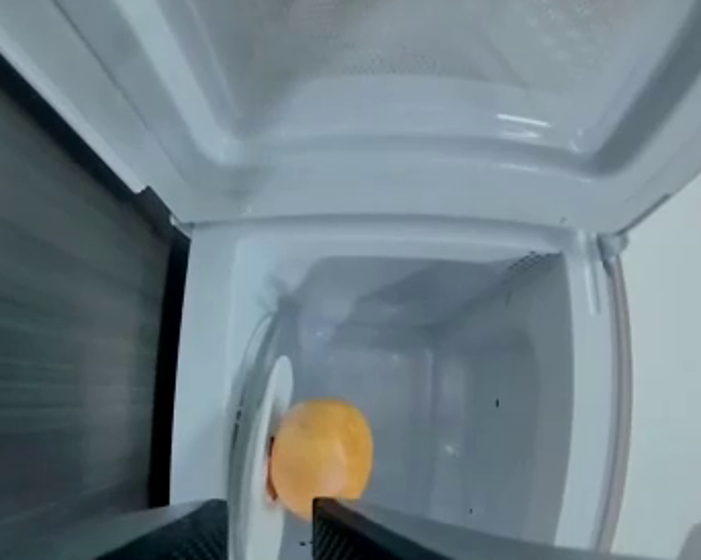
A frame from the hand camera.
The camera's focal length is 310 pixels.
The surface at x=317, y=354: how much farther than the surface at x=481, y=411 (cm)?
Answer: 10cm
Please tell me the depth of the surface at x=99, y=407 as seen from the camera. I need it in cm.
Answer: 9cm
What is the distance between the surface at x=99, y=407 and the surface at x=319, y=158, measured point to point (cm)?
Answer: 14cm
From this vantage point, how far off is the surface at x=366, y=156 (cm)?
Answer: 13cm
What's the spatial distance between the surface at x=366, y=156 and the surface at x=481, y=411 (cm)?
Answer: 27cm
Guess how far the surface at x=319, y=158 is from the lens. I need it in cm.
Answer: 13cm
